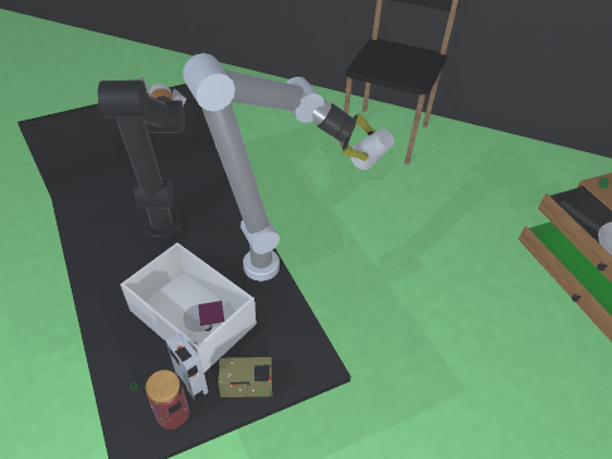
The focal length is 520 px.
point-to-point distance the box located at (x=188, y=366)–the cup located at (x=373, y=147) (metres):
0.72
measured depth of the jar located at (x=168, y=399) (metres):
1.10
the tile located at (x=210, y=313) to the jar located at (x=168, y=399) dist (metres):
0.32
